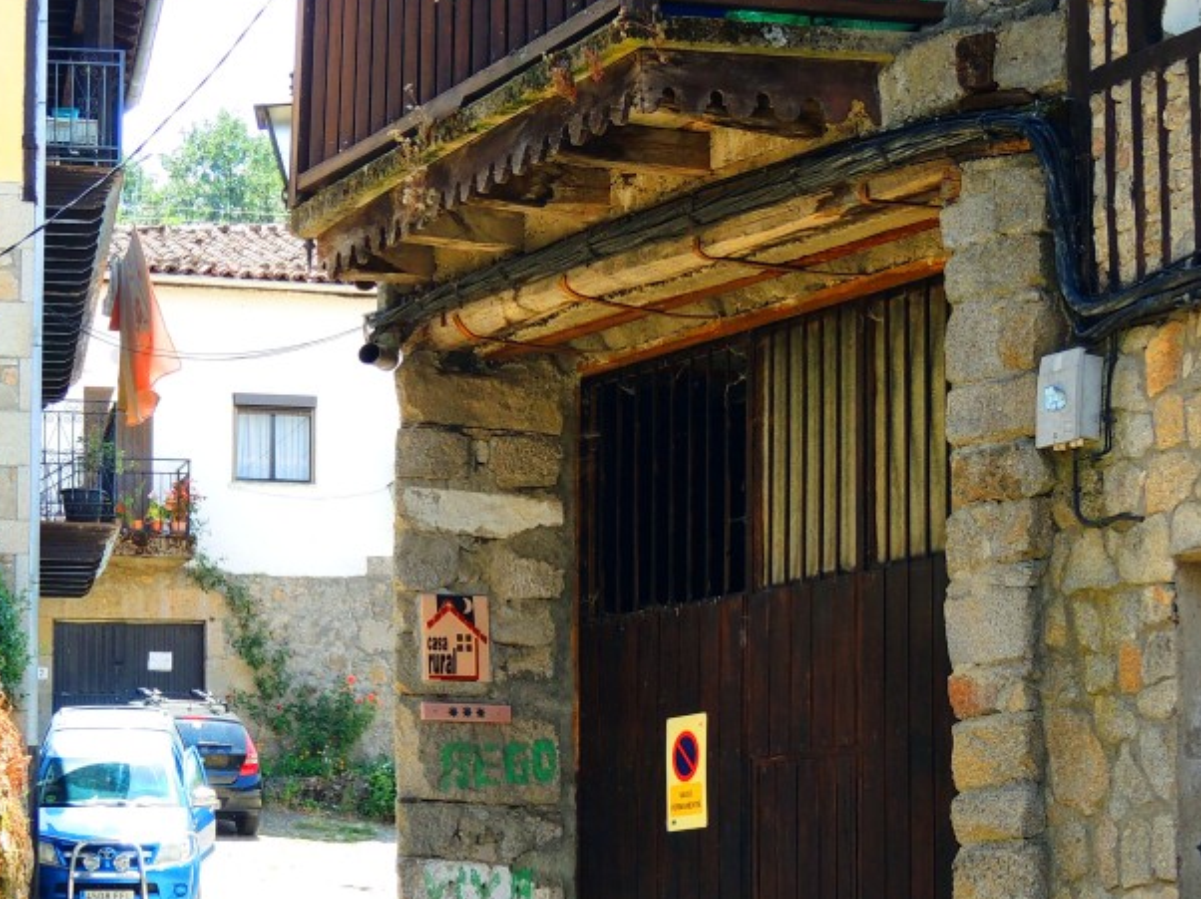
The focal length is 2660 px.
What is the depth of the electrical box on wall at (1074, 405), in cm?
736.7
